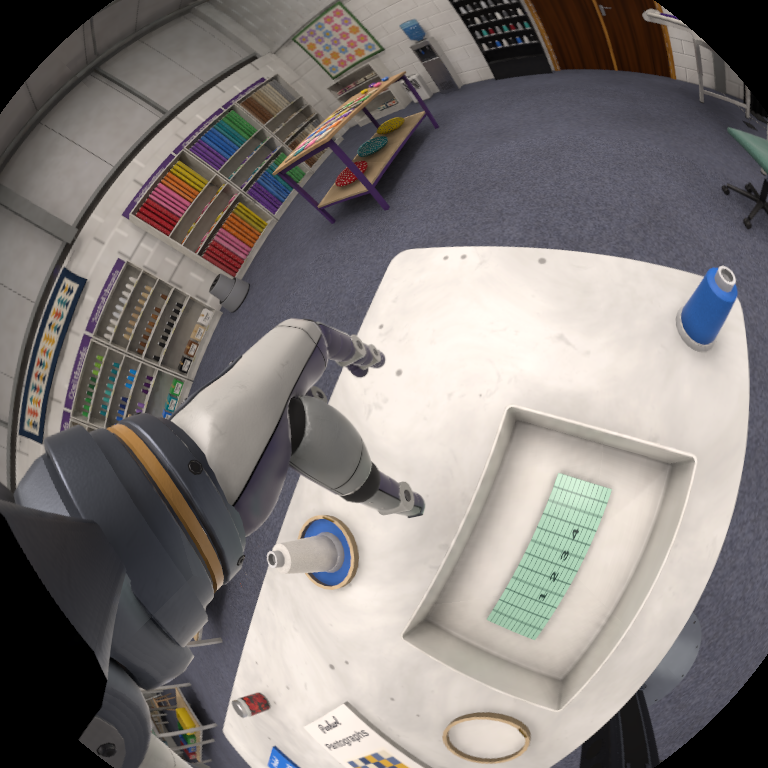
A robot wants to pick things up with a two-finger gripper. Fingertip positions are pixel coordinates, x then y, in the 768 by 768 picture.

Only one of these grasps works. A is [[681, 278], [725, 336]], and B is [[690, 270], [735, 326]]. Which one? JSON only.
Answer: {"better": "B", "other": "misses"}

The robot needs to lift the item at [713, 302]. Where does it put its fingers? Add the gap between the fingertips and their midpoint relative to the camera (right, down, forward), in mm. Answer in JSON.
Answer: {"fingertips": [[690, 278], [741, 313]], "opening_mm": 77, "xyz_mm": [361, -96, 138]}

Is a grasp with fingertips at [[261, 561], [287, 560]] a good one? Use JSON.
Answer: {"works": false, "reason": "finger_hits_object"}

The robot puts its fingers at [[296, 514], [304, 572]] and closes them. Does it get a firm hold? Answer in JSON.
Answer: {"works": false, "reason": "slips"}

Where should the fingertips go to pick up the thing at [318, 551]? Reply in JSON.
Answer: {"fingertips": [[286, 529], [295, 584]]}

